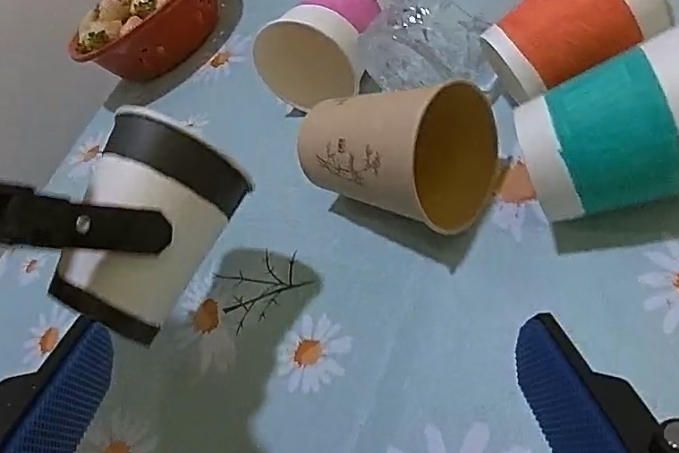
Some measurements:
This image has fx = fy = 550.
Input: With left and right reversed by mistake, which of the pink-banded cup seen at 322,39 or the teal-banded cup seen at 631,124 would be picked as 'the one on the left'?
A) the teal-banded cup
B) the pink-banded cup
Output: A
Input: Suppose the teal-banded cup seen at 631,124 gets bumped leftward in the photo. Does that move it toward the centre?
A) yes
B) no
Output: A
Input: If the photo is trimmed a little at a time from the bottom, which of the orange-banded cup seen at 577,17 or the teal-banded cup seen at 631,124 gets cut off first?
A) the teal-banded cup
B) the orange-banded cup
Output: A
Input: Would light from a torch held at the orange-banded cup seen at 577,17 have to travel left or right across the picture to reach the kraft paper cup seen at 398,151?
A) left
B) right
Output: A
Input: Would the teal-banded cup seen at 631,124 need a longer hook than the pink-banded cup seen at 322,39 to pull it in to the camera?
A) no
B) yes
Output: A
